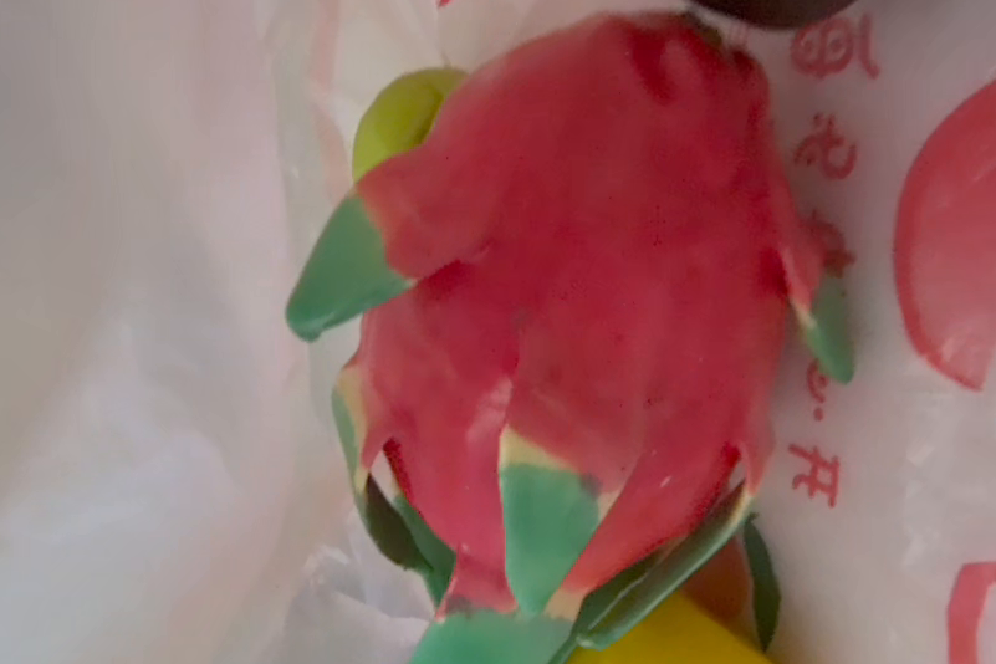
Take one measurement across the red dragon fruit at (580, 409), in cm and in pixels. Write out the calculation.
Actual size ≈ 11.5 cm
Endpoints: (525, 45), (615, 637)
Size in pixels = √((615 − 525)² + (637 − 45)²) = 599 px
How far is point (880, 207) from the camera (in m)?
0.17
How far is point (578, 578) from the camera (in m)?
0.17
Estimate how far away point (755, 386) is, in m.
0.17
